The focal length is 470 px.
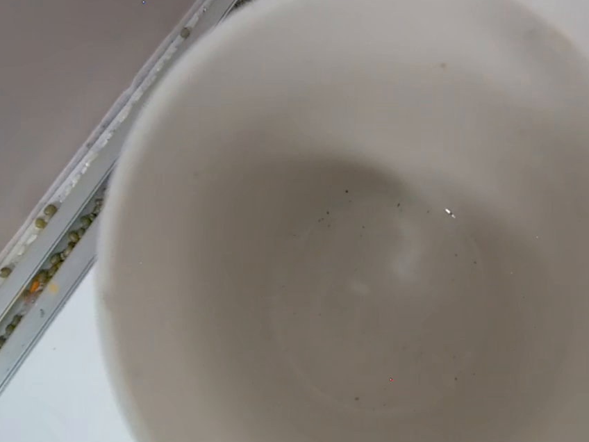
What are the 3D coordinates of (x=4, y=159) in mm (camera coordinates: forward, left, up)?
(238, 120, 23)

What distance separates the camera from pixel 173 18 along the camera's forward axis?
0.273 m

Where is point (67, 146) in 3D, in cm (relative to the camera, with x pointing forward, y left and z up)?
(26.2, 10.5, 3.2)

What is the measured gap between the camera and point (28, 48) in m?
0.223

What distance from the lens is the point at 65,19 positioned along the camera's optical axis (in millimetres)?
229

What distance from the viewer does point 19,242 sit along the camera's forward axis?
0.859 feet

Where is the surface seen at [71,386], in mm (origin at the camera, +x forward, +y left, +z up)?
(188, 78, -58)

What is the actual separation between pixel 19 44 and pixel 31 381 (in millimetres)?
122

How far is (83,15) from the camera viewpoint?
0.234 metres

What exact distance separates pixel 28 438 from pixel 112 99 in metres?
0.153

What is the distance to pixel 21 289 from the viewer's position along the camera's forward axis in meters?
0.259

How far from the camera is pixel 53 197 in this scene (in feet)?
0.868

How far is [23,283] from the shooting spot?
0.852 ft

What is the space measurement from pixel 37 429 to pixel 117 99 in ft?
0.499

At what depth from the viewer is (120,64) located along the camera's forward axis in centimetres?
26.2
